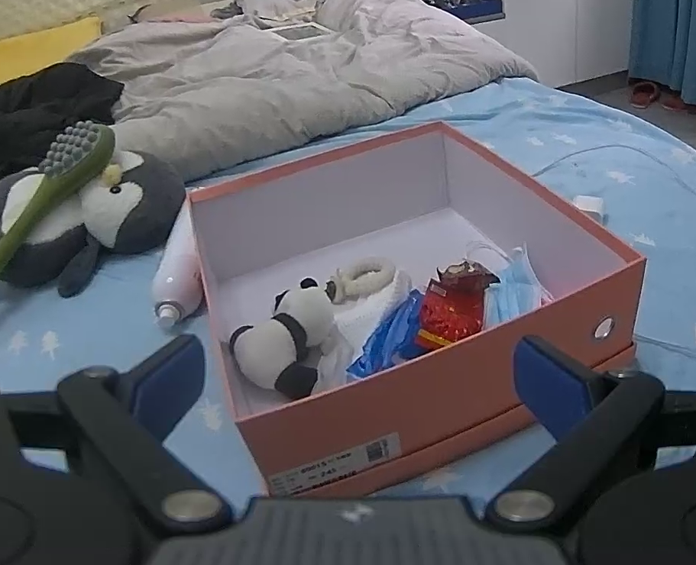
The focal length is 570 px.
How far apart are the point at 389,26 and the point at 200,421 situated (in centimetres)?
104.4

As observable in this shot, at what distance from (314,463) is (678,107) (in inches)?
94.73

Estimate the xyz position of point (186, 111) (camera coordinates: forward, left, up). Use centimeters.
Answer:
(85.3, 26.1, 26.9)

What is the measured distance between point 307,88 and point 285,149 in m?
0.117

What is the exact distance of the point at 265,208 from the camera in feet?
2.072

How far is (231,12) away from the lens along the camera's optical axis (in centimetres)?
156.2

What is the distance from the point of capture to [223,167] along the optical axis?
0.861m

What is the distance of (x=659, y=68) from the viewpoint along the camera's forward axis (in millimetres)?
2120

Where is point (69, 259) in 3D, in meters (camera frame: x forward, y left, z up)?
(0.695, 0.371, 0.022)

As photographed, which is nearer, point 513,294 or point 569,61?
point 513,294

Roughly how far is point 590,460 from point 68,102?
1178mm

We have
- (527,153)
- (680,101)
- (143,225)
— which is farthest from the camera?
(680,101)

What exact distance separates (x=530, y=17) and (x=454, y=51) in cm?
110.1

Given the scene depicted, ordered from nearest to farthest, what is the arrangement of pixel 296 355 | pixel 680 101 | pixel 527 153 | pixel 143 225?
pixel 296 355
pixel 143 225
pixel 527 153
pixel 680 101

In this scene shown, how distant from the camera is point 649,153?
74.4 cm

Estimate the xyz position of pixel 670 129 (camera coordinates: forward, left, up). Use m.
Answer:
(1.943, -1.289, 0.577)

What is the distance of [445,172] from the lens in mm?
680

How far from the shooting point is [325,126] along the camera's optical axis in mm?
889

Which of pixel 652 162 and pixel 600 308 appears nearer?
pixel 600 308

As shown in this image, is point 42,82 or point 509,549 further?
point 42,82

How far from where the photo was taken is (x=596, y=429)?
0.074m

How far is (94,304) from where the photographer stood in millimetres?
653

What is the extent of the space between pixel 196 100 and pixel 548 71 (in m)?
1.730
